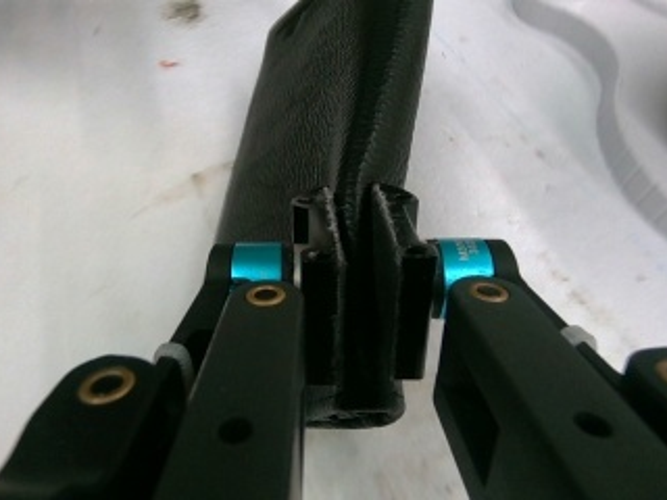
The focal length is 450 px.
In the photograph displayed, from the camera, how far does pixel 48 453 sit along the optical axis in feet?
0.156

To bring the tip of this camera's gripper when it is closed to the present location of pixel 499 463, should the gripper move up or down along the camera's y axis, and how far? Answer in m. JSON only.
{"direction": "down", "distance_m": 0.023}

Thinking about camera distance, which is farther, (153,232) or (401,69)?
(153,232)

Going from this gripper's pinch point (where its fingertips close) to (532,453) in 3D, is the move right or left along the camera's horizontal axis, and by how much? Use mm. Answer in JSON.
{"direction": "right", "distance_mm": 19}

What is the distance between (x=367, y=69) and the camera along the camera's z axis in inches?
5.50

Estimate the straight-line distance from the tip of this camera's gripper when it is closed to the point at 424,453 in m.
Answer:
0.072

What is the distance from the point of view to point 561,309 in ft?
0.567

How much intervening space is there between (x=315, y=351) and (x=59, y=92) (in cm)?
24.0

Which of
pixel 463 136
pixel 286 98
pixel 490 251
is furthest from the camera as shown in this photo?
pixel 463 136

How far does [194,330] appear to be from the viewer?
0.254ft

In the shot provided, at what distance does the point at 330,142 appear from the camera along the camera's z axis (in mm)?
134

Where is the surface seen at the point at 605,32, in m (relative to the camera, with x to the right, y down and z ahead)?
(0.144, -0.116, 0.245)

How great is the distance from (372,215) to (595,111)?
179 millimetres

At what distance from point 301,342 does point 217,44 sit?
25.0cm

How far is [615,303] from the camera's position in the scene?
0.571ft

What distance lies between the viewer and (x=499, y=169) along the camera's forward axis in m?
0.211

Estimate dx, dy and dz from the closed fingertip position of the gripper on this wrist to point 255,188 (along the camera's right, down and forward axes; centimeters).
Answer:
(-3.1, -2.8, 4.3)

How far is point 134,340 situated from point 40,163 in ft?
0.378

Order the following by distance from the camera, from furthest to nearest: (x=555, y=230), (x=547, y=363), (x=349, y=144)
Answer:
1. (x=555, y=230)
2. (x=349, y=144)
3. (x=547, y=363)

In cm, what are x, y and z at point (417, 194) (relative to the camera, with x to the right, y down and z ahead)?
(3.7, -2.5, 20.3)

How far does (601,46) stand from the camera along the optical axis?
0.803ft

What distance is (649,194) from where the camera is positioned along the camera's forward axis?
193 millimetres

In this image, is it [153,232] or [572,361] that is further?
[153,232]

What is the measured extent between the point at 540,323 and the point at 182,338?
0.189ft

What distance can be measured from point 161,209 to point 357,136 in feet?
0.364

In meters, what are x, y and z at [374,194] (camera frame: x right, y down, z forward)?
(0.010, -0.014, 0.118)

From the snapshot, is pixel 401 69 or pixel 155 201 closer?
pixel 401 69
